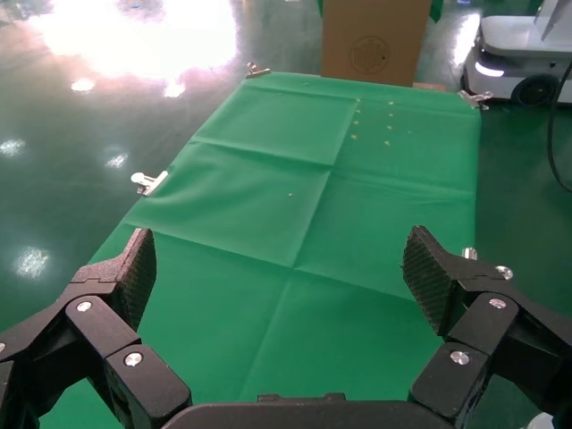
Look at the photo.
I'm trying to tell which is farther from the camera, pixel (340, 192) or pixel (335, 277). Pixel (340, 192).
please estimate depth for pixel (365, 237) 0.677 metres.
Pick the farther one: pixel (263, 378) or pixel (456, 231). Pixel (456, 231).
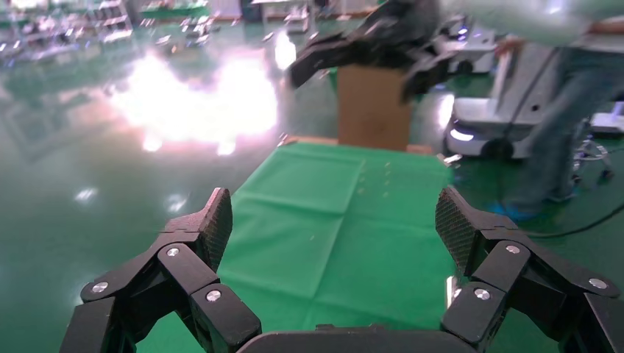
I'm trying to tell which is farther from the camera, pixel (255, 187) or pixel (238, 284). Pixel (255, 187).
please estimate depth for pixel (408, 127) 1.691 metres.
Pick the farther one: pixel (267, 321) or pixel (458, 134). Pixel (458, 134).
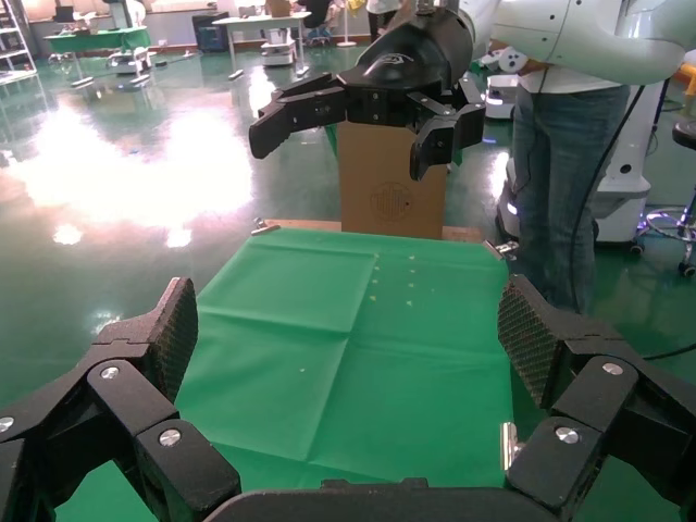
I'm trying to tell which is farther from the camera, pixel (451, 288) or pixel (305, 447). Pixel (451, 288).
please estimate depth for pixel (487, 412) 0.706 metres.
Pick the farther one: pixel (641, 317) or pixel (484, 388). Pixel (641, 317).
